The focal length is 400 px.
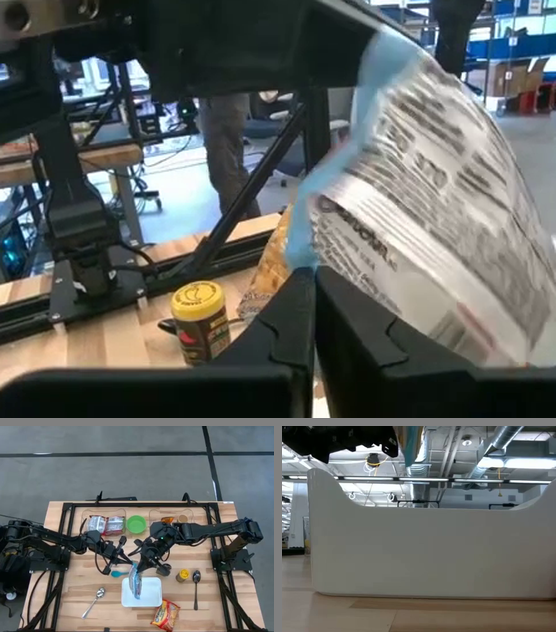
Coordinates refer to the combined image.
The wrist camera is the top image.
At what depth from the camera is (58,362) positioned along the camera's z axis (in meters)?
0.471

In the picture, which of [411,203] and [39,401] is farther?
[411,203]

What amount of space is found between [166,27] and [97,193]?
0.445 meters

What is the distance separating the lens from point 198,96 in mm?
140

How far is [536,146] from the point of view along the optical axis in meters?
3.975

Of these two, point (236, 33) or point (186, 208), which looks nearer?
point (236, 33)

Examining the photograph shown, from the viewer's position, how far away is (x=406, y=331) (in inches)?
2.71

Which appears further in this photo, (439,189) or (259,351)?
(439,189)

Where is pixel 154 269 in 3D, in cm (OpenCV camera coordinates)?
(-19.0, 9.3, 61.9)

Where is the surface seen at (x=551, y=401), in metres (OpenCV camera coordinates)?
(0.024, 0.017, 0.035)

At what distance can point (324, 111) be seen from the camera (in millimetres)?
584

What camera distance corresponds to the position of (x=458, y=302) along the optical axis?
4.75 inches

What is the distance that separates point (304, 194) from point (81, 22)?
7.7 centimetres

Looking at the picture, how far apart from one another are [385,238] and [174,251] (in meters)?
0.630

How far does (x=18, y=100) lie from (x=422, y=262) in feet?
0.399

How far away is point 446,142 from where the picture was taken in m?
0.126

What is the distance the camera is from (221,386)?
0.114 ft
